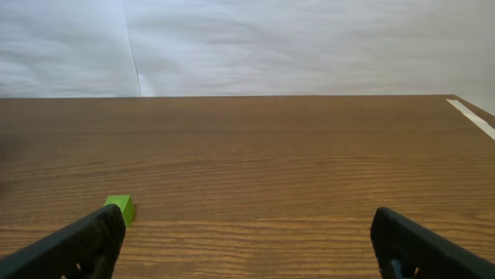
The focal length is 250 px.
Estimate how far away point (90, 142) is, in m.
0.45
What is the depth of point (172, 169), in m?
0.39
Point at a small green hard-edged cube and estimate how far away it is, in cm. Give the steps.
Position in the image: (117, 198)
Opposite edges: (112, 195), (134, 216)
Size in the image = sqrt((134 - 112)^2 + (216 - 195)^2) = 30 px
True size: about 3.7 cm
Depth = focal length * true size / size in the image = 250 * 3.7 / 30 = 30.8 cm
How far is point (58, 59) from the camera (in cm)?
56.8
